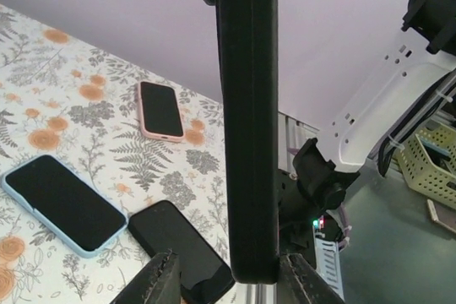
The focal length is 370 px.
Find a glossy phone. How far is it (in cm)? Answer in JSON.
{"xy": [159, 112], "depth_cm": 65.9}
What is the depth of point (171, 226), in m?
0.49
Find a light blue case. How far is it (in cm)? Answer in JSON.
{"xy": [84, 253], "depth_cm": 41.7}
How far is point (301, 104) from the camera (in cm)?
85.0
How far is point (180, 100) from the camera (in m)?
0.73
